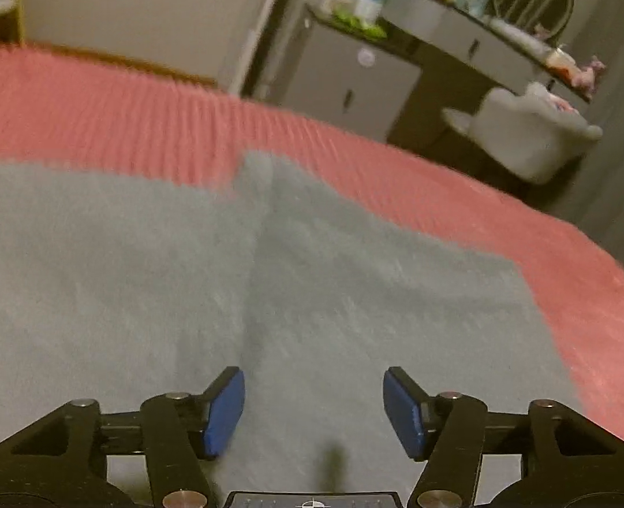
ok so the point at (369,369) and the point at (331,82), which one is further away from the camera in this shot
point at (331,82)
From the camera's point of view, is the point at (27,37) more than 3 ft away? Yes or no?
Yes.
Give the depth of the point at (538,2) relative to the camera. (in feet) Just the number.
4.9
